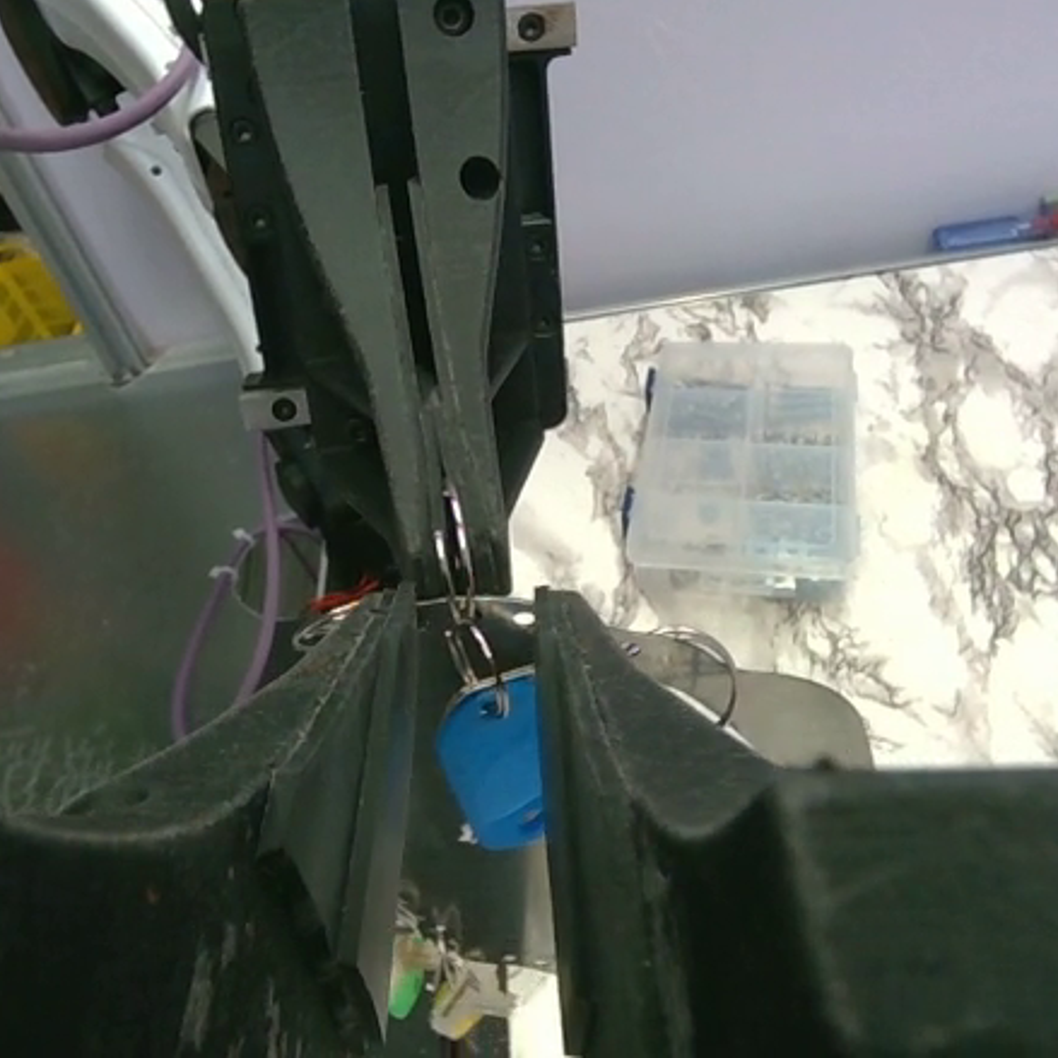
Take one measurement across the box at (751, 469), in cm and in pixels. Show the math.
True span ~ 13.6 cm
Opposite edges: (637, 469), (854, 469)
Span in the image = 854 - 637 = 217 px
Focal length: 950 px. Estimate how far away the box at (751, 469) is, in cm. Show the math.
Depth = focal length * true span / span in the image = 950 * 13.6 / 217 = 59.5 cm
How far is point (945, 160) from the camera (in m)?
0.782
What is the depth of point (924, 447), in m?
0.646
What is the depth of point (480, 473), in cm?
15.8
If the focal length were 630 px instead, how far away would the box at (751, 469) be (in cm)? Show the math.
Depth = focal length * true span / span in the image = 630 * 13.6 / 217 = 39.5 cm
